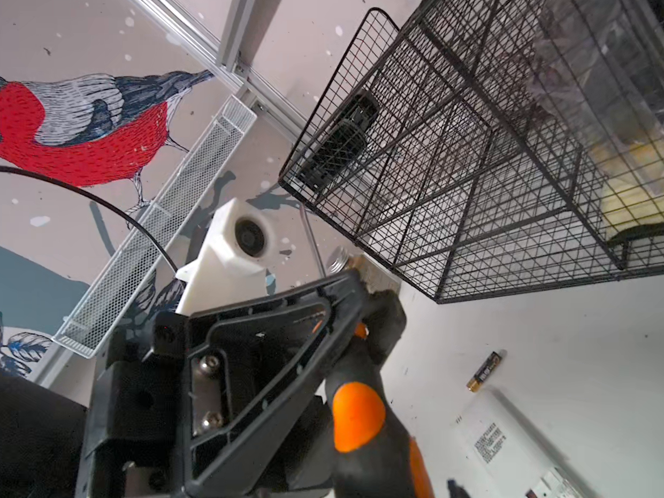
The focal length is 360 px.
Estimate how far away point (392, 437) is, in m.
0.095
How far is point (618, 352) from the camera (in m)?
0.272
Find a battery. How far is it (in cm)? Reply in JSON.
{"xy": [491, 362], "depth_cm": 35.1}
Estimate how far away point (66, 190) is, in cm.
57.8
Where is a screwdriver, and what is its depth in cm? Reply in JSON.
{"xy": [381, 481], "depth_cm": 8.8}
